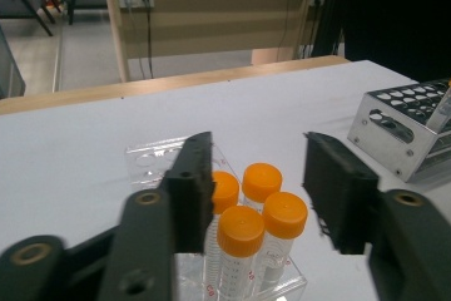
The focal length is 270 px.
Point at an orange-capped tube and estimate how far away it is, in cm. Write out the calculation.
Location: (262, 176)
Edge pixels: (243, 174), (271, 193)
Span in the image = sqrt((271 - 243)^2 + (193 - 174)^2) = 34 px
Real span: about 1.7 cm
Depth = focal length * real span / span in the image = 270 * 1.7 / 34 = 13.5 cm
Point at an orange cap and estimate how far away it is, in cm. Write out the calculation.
Location: (242, 227)
Edge pixels: (240, 206), (240, 256)
Span in the image = 256 - 206 = 50 px
Real span: about 2.1 cm
Depth = focal length * real span / span in the image = 270 * 2.1 / 50 = 11.3 cm
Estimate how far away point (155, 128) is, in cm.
38.6
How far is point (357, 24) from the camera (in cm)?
141.0
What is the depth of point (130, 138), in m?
0.36
